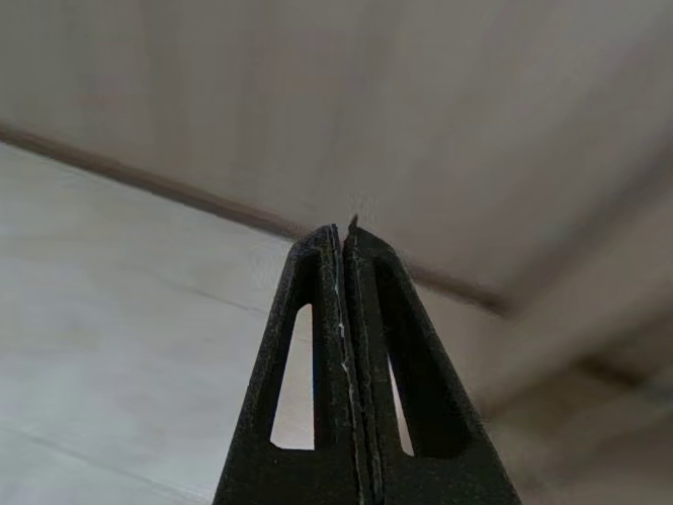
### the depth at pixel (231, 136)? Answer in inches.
32.3 inches, roughly.

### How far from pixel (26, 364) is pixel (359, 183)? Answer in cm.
That's roughly 60.3 centimeters.

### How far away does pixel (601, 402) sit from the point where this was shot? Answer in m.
1.129 meters, roughly.

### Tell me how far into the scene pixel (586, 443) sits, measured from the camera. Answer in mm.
About 1109 millimeters from the camera.

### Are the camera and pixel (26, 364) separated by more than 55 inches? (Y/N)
N

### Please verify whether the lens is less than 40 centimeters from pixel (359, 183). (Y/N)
N

